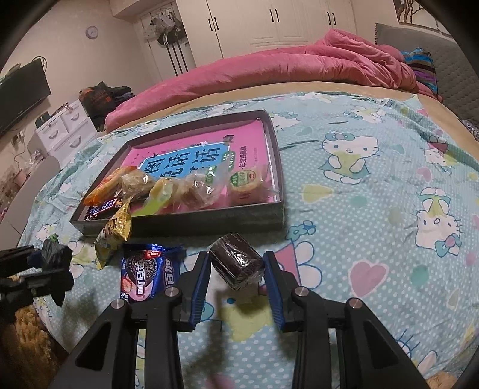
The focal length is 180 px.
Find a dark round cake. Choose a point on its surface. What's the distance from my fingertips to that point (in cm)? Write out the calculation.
Where the fingertips would meet: pixel (239, 259), depth ≈ 12.9 cm
Dark round cake: pixel (236, 263), depth ≈ 10.5 cm
Forward = object depth − fingertip depth = 10.5 − 12.9 = -2.4 cm
Right of the fingertips ≈ -0.1 cm
Down from the fingertips ≈ -0.5 cm
Distance = √(forward² + right² + down²) = √((-2.4)² + (-0.1)² + (-0.5)²) = 2.5 cm
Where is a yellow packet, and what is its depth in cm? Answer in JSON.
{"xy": [115, 230], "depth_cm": 13.9}
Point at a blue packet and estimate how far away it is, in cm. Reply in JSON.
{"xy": [144, 275], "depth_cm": 14.0}
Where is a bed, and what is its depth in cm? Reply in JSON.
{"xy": [374, 185], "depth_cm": 16.6}
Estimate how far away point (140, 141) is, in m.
0.341
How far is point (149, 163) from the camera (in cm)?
29.9
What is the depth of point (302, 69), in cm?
50.3
